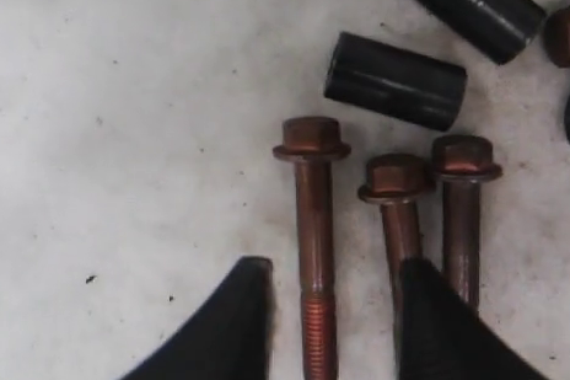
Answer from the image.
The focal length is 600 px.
real length of the sleeve:
1.4 inches.
the sleeve width across:
0.7 inches.
viewer distance to the sleeve:
5.9 inches.
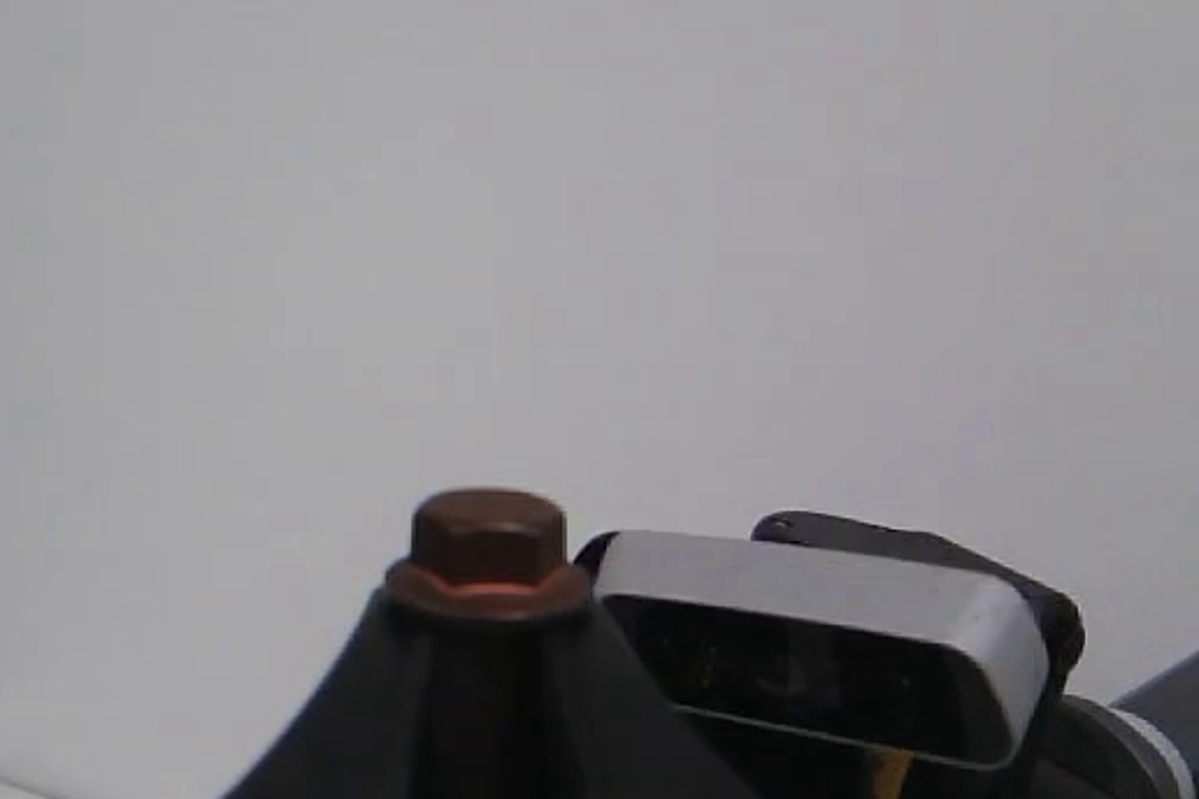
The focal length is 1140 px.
real length of the bolt:
0.6 inches.
viewer distance to the bolt:
4.3 inches.
